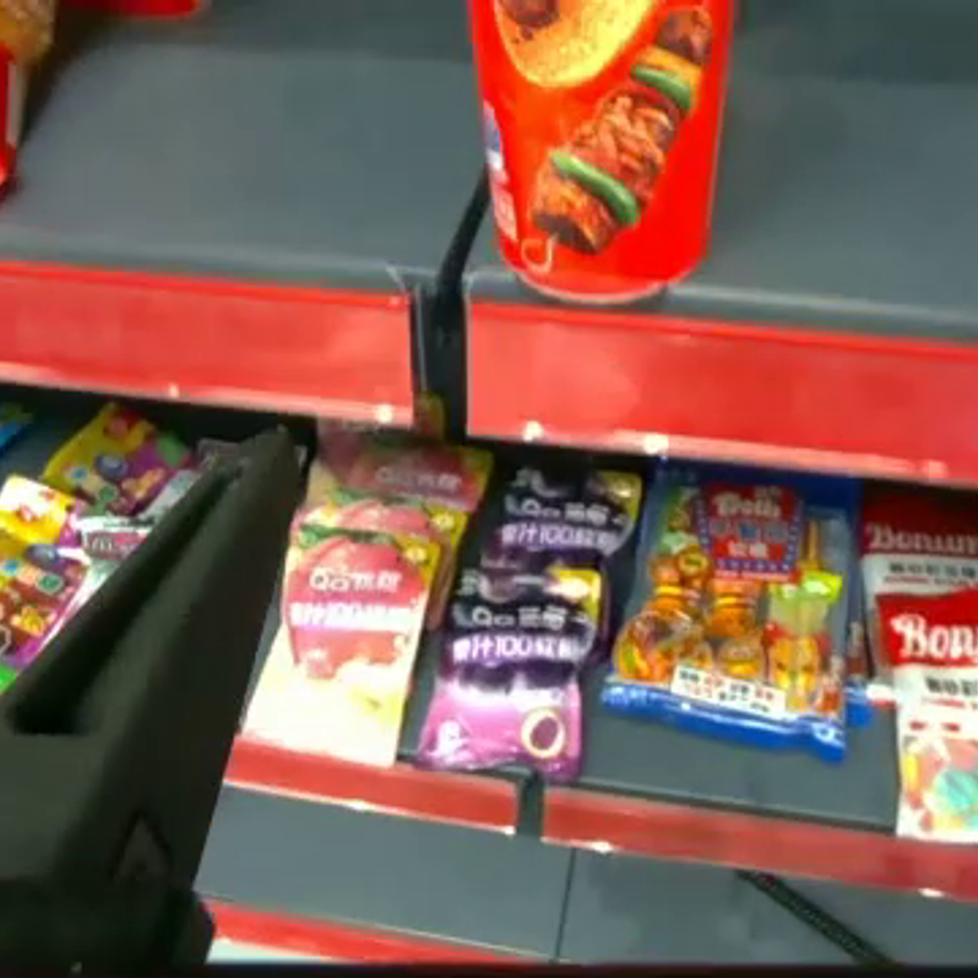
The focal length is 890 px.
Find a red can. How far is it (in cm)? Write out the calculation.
Position in the image: (596, 137)
Endpoints: (493, 152), (715, 152)
Size in the image = 715 - 493 = 222 px
Physical size ~ 5.9 cm
Depth = focal length * physical size / size in the image = 890 * 5.9 / 222 = 23.7 cm
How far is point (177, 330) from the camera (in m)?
0.290
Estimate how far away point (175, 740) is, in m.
0.091
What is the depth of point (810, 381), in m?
0.254
